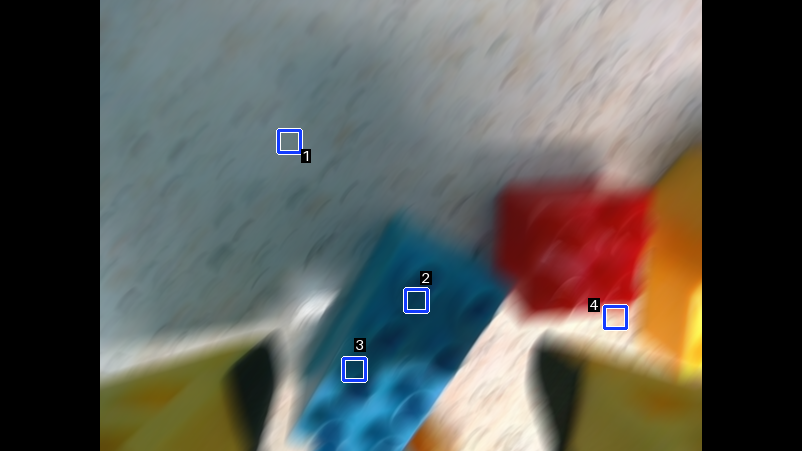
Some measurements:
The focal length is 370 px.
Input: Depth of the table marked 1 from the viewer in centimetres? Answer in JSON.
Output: {"answer_cm": 9.1}
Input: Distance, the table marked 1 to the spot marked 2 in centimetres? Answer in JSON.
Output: {"answer_cm": 5.0}
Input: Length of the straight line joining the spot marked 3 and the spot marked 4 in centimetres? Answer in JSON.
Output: {"answer_cm": 9.1}
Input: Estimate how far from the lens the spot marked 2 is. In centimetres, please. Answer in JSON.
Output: {"answer_cm": 8.3}
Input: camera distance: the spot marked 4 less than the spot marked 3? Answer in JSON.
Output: {"answer": false}
